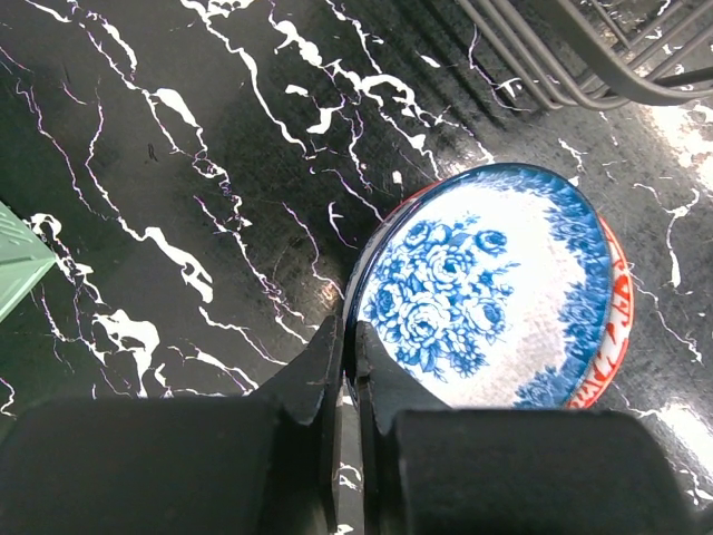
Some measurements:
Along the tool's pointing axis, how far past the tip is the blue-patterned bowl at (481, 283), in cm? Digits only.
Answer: 3.9
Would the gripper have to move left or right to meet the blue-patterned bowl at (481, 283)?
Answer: right
